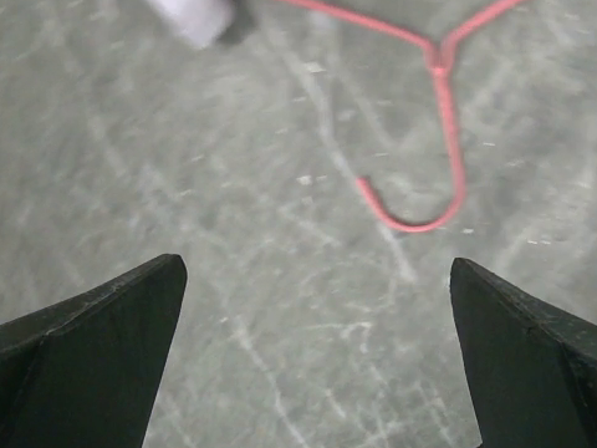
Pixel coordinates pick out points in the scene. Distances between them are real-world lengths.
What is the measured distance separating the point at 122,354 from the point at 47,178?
11.14 inches

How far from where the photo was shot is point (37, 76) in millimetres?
330

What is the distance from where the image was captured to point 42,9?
312 mm

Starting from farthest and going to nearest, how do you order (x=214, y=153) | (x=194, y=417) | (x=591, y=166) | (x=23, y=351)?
(x=194, y=417)
(x=214, y=153)
(x=591, y=166)
(x=23, y=351)

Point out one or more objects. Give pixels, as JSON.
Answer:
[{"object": "red wire hanger", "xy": [450, 131]}]

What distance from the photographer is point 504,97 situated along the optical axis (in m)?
0.250

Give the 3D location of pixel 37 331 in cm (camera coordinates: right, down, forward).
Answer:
(-4.9, 2.0, 9.6)

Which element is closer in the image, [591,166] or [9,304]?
[591,166]

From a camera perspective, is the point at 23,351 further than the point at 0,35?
No

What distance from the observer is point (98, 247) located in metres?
0.368

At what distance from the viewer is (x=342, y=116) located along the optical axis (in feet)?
0.917

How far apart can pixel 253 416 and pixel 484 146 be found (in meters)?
0.266

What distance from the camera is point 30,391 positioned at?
0.084 metres

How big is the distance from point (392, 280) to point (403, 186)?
63 millimetres

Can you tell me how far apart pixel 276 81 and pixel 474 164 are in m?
0.123

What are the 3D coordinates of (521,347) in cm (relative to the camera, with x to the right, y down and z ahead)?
(4.6, 2.5, 9.7)

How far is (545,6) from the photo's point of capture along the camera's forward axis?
229 millimetres

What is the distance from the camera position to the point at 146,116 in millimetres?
318
